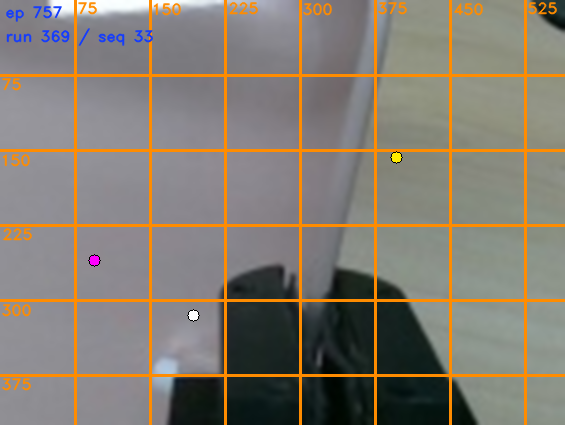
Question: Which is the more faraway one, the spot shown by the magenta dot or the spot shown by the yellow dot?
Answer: the spot shown by the yellow dot

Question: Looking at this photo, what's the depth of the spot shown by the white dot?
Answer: 16.4 centimeters

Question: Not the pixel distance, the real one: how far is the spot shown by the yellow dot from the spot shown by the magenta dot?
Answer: 17.0 centimeters

